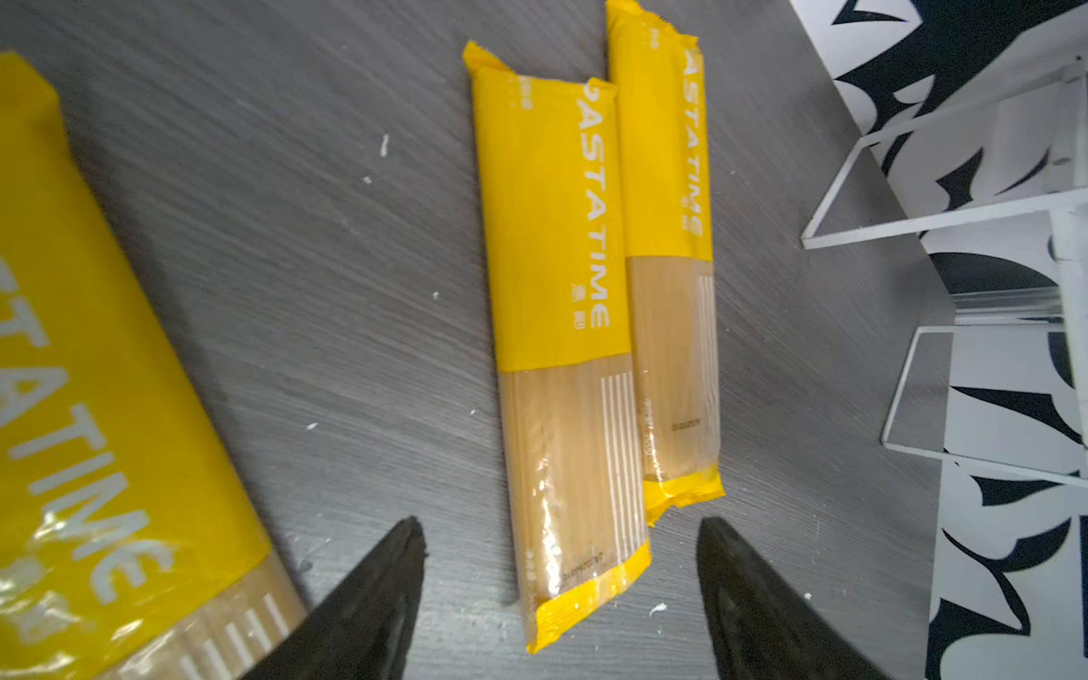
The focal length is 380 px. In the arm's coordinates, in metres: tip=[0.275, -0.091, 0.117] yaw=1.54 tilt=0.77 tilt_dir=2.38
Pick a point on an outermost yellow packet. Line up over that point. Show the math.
Outermost yellow packet: at (545, 123)
Going straight down, the gripper lands at: (434, 454)
Error right in the picture ≈ 0.044 m
Error up in the picture ≈ 0.154 m
Picture right, in the arm's axes = (cos(yaw), sin(yaw)) = (cos(1.54), sin(1.54)) = (0.031, 1.000)
Picture up, in the arm's axes = (-sin(yaw), cos(yaw)) = (-1.000, 0.031)
Move = error right × picture right + error up × picture up = 0.044 × (0.031, 1.000) + 0.154 × (-1.000, 0.031) = (-0.153, 0.049) m
Target = tip + move = (0.275, -0.091) + (-0.153, 0.049) = (0.122, -0.042) m
Distance to move = √((-0.153)² + 0.049²) = 0.161 m
Lined up already (within 0.02 m)? 0.161 ≥ 0.02, so no
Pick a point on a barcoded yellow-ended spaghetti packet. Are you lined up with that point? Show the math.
Barcoded yellow-ended spaghetti packet: at (655, 58)
Going straight down, the gripper lands at: (434, 454)
Error right in the picture ≈ 0.125 m
Error up in the picture ≈ 0.219 m
Picture right, in the arm's axes = (cos(yaw), sin(yaw)) = (cos(1.54), sin(1.54)) = (0.031, 1.000)
Picture up, in the arm's axes = (-sin(yaw), cos(yaw)) = (-1.000, 0.031)
Move = error right × picture right + error up × picture up = 0.125 × (0.031, 1.000) + 0.219 × (-1.000, 0.031) = (-0.215, 0.132) m
Target = tip + move = (0.275, -0.091) + (-0.215, 0.132) = (0.060, 0.041) m
Distance to move = √((-0.215)² + 0.132²) = 0.252 m
Lined up (within 0.02 m)? 0.252 ≥ 0.02, so no
